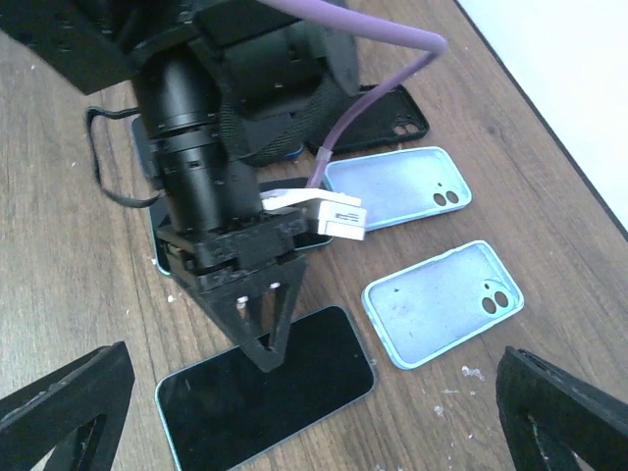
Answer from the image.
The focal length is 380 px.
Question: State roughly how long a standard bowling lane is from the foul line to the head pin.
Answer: It is about 18 metres, or 60 feet, long.

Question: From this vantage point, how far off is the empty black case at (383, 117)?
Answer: The empty black case at (383, 117) sits about 428 mm away.

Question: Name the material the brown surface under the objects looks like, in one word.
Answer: Wood

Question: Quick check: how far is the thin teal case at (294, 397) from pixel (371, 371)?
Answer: I'd say 63 mm.

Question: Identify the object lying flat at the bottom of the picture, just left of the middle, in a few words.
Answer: A phone with a black screen

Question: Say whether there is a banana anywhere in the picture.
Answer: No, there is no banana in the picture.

